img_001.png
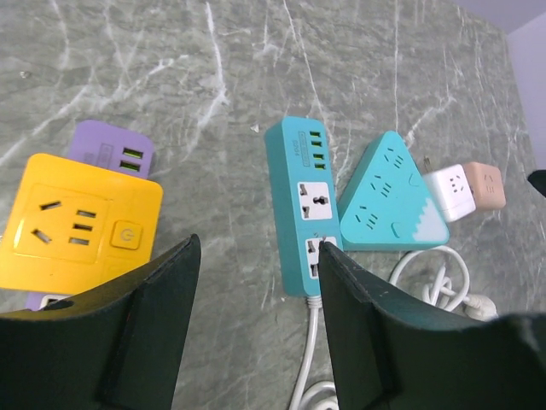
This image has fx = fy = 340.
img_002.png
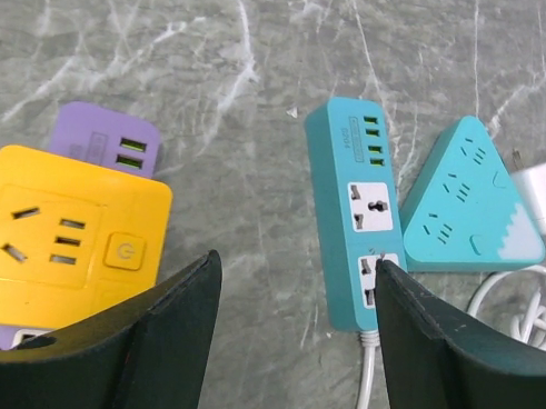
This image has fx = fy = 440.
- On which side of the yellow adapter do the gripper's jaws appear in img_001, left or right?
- Right
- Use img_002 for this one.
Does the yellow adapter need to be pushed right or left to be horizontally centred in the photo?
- Right
